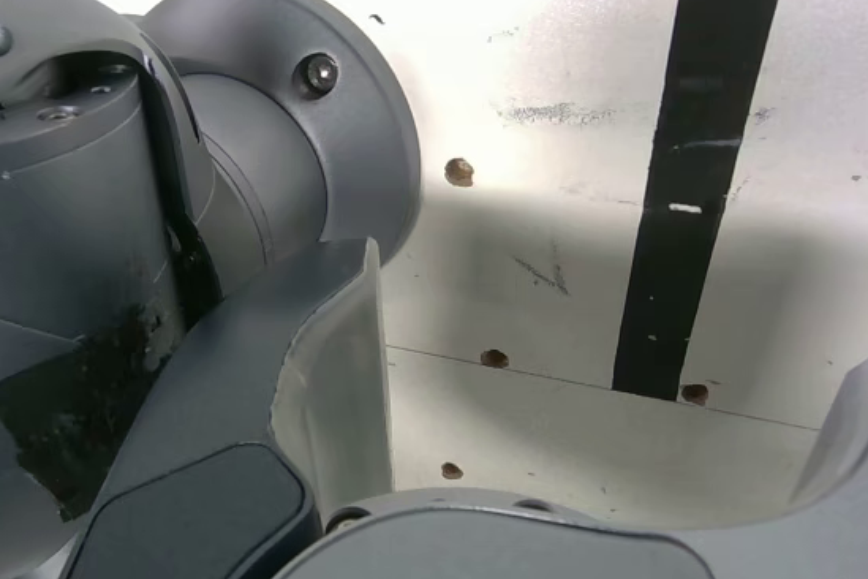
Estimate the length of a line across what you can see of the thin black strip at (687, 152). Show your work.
Physical size ≈ 2.0 cm
Edge pixels: (653, 146), (735, 162)
Size in pixels = √((735 - 653)² + (162 - 146)²) = 84 px
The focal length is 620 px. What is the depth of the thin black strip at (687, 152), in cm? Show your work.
Depth = focal length · physical size / size in pixels = 620 · 2.0 / 84 = 14.8 cm
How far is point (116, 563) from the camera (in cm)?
6.4
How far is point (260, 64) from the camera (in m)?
0.164
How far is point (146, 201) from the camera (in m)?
0.103
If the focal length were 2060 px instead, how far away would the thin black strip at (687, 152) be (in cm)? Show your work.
Depth = focal length · physical size / size in pixels = 2060 · 2.0 / 84 = 49.0 cm
